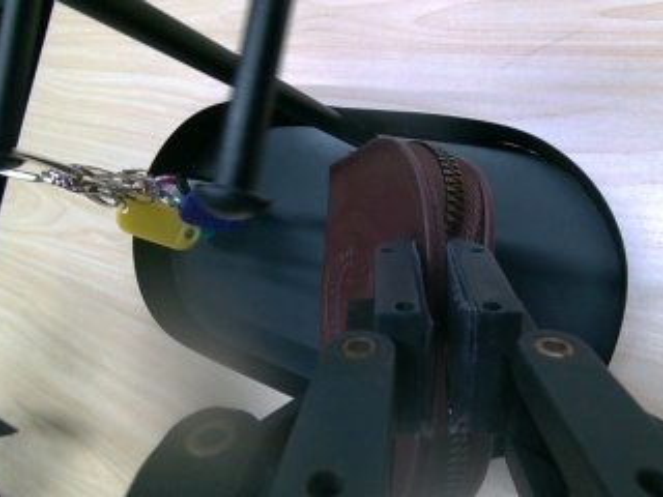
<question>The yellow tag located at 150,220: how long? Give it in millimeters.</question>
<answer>Approx. 45 mm</answer>
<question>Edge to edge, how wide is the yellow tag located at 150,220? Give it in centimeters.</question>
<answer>Approx. 2.1 cm</answer>
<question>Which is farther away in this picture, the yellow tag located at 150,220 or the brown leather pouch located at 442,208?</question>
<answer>The yellow tag</answer>
